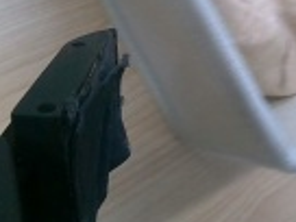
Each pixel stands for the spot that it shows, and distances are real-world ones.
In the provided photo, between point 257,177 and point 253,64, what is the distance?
3.05 inches

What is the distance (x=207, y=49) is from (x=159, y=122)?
3.86 inches

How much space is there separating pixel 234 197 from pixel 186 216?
28mm

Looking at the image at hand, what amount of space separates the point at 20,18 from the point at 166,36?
0.253ft

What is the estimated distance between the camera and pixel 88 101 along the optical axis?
83 mm

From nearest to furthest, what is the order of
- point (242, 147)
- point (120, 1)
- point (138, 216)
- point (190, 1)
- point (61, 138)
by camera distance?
point (61, 138) < point (190, 1) < point (242, 147) < point (120, 1) < point (138, 216)

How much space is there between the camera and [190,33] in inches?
5.85

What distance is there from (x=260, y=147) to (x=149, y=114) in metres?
0.086

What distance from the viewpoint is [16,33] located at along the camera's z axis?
8.47 inches

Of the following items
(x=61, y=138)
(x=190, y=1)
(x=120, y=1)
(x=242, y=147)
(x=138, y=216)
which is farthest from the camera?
(x=138, y=216)

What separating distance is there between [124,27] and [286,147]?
10.7cm

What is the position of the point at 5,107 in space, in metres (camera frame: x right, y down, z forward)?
(-0.061, -0.002, 0.215)

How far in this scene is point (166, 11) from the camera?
0.158m

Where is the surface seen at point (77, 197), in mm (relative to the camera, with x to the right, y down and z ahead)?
(-11, 13, 79)

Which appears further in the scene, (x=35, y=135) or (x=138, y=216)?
(x=138, y=216)

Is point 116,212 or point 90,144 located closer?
point 90,144

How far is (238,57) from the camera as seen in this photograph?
0.438 feet

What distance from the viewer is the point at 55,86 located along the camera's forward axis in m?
0.081

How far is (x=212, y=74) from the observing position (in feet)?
0.495

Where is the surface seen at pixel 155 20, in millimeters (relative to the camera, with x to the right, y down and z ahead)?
(3, -34, 177)

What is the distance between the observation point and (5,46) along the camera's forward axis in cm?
21.4

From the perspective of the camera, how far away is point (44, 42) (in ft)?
0.717
